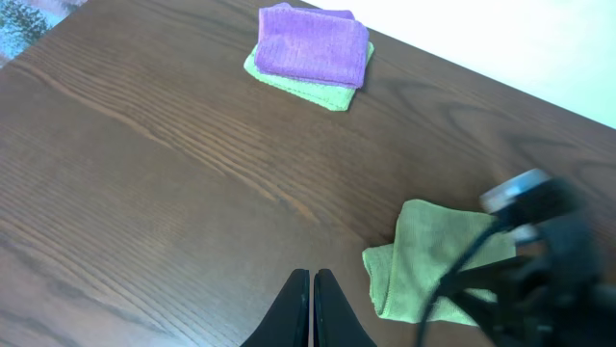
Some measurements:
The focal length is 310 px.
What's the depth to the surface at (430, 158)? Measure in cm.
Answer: 43.9 cm.
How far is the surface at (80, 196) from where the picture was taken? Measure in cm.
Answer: 38.3 cm.
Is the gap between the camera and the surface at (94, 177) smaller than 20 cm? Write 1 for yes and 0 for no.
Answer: 0
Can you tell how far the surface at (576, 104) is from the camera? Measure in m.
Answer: 0.516 m.
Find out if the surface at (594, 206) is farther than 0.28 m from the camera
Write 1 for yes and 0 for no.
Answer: 1
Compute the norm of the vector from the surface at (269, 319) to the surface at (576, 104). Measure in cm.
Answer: 65.6 cm.
